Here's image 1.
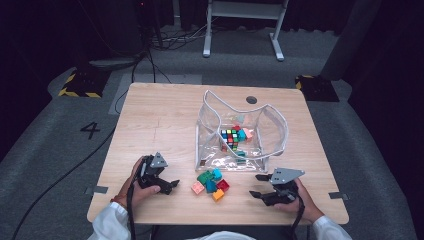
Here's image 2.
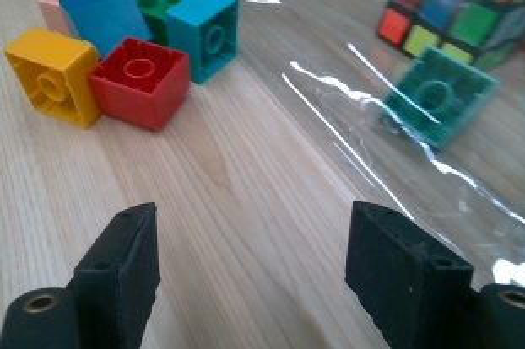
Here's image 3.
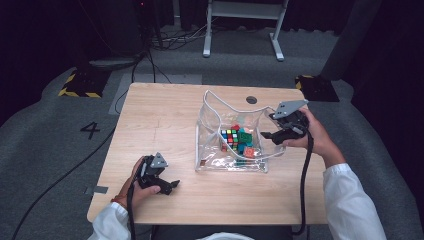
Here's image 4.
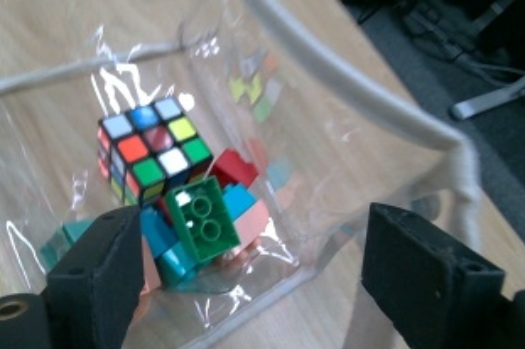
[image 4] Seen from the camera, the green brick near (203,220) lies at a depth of 24 cm.
